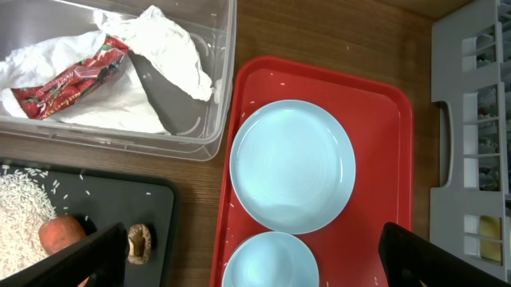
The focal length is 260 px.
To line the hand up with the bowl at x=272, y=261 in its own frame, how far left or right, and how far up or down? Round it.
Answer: right 2 cm and down 22 cm
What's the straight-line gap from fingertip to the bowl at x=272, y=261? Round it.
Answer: 28 cm
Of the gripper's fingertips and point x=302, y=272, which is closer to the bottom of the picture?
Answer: point x=302, y=272
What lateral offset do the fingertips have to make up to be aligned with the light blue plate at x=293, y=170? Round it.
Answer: right 5 cm
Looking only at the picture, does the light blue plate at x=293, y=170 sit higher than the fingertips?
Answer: yes
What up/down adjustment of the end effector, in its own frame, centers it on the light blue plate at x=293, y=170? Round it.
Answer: down 13 cm
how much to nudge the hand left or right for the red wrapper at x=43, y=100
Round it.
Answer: left 23 cm
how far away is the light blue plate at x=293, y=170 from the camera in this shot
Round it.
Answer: 37 cm
